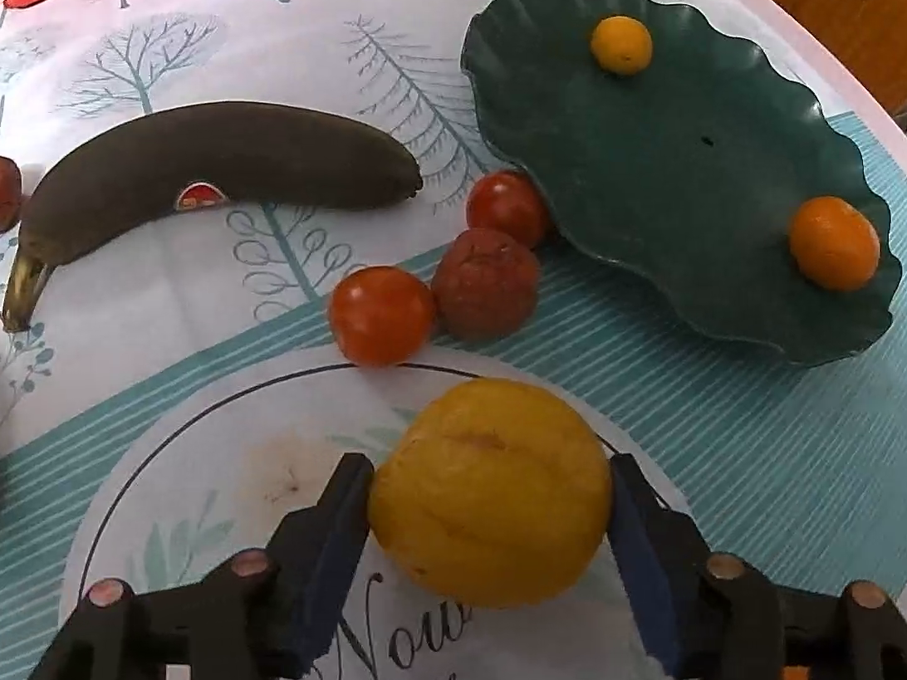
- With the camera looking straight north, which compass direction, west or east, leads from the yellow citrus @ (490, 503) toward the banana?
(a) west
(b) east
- a
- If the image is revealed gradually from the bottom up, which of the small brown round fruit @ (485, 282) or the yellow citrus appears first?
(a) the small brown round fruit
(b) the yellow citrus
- b
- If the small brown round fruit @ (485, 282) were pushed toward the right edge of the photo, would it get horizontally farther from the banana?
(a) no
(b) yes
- b
